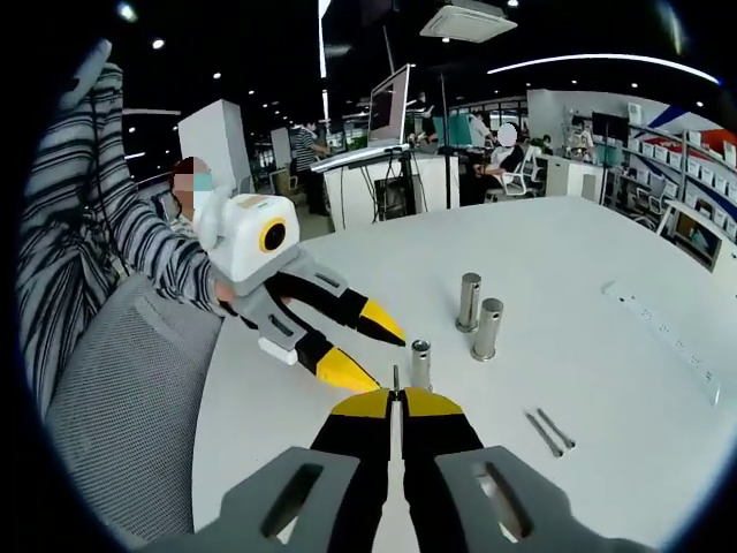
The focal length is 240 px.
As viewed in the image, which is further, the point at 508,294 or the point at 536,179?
the point at 536,179

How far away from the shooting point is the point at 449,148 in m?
1.585

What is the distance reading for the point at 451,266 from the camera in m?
0.381

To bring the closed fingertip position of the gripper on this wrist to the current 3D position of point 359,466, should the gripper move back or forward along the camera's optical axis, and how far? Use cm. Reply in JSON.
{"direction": "back", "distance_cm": 7.4}

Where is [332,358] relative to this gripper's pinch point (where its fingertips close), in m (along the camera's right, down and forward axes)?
(-0.041, -0.007, 0.042)

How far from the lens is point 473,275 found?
23.7cm

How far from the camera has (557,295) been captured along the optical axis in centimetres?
28.2

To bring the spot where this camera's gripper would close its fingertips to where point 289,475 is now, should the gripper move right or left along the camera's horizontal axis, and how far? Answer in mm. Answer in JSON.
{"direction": "left", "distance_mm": 27}

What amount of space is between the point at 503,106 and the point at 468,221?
5689mm

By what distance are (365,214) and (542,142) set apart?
3.818 meters

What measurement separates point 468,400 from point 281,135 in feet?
17.513

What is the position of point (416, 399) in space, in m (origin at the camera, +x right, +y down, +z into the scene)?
(0.015, 0.053, 0.102)

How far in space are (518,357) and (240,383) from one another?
30.7 centimetres

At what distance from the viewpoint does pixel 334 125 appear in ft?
13.298

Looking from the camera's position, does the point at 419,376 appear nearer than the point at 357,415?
No

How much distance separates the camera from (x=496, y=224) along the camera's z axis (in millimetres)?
512

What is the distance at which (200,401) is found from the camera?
223mm

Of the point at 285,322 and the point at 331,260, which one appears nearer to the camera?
the point at 285,322

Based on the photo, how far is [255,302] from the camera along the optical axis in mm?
177

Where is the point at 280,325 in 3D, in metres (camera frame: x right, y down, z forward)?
(-0.079, 0.033, 0.174)

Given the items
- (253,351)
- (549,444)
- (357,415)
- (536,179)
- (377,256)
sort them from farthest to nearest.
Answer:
(536,179) > (377,256) > (253,351) > (549,444) > (357,415)

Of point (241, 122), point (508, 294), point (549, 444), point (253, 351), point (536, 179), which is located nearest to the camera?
point (549, 444)

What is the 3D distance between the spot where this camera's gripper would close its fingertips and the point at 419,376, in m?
0.068

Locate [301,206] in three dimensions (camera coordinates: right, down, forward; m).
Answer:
(-1.486, -1.363, 4.105)

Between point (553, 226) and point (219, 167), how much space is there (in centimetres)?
401.9

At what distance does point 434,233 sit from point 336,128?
474.3 cm

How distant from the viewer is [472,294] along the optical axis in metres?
0.236
